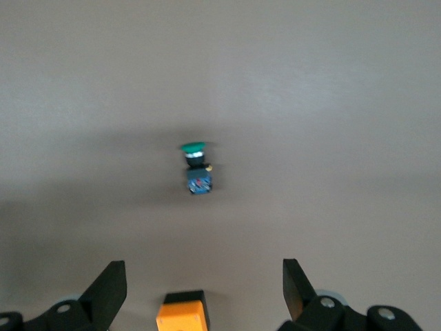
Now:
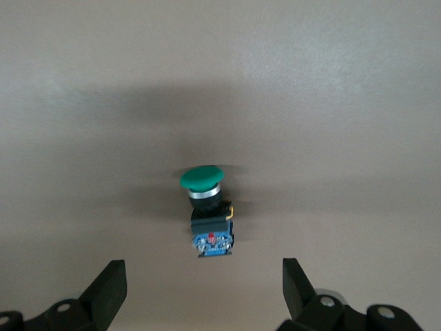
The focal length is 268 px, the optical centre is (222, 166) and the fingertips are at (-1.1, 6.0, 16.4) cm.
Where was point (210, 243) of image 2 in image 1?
[198, 185]
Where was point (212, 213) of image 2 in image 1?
[199, 166]
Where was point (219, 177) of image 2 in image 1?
[203, 145]
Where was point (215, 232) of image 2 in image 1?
[200, 178]
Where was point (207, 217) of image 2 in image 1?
[195, 168]
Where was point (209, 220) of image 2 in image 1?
[197, 170]
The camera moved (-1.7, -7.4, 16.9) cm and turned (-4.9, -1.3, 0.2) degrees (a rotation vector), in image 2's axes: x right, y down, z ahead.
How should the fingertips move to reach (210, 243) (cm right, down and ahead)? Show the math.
Same point in image 1: (198, 185)
Lens distortion: small
Without the rotation = (198, 185) rotated by (4.9, 1.3, -0.2) degrees = (204, 162)
Parallax in y = 162 - 243 = -81 px
Pixels from centre = 162 - 166 = -4 px
Depth = (focal length * move down - pixels from centre * move ahead) / parallax = (268 * (-7.4) - (-4) * 16.9) / (-81) = (-1983.2 - (-67.6)) / (-81) = -1915.6 / (-81) = 23.6 cm
Right of the camera = (x - centre x) * depth / focal length = (210 - 222) * 23.6 / 268 = -1.1 cm
Down from the camera = (y - centre y) * depth / focal length = (243 - 166) * 23.6 / 268 = 6.8 cm
Offset = (right, down, depth) - fingertips = (-1.1, 6.8, 23.6) - (-1.1, 6.0, 16.4) = (0.0, 0.8, 7.2) cm
Is that point where the fingertips would close? no
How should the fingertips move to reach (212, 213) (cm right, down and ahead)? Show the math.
Same point in image 1: (199, 166)
Lens distortion: small
Without the rotation = (199, 166) rotated by (4.9, 1.3, -0.2) degrees = (205, 143)
Parallax in y = 143 - 213 = -70 px
Pixels from centre = 143 - 166 = -23 px
Depth = (focal length * move down - pixels from centre * move ahead) / parallax = (268 * (-7.4) - (-23) * 16.9) / (-70) = (-1983.2 - (-388.7)) / (-70) = -1594.5 / (-70) = 22.8 cm
Right of the camera = (x - centre x) * depth / focal length = (212 - 222) * 22.8 / 268 = -0.9 cm
Down from the camera = (y - centre y) * depth / focal length = (213 - 166) * 22.8 / 268 = 4.0 cm
Offset = (right, down, depth) - fingertips = (-0.9, 4.0, 22.8) - (-1.1, 6.0, 16.4) = (0.2, -2.0, 6.4) cm
Is that point where the fingertips would close? no
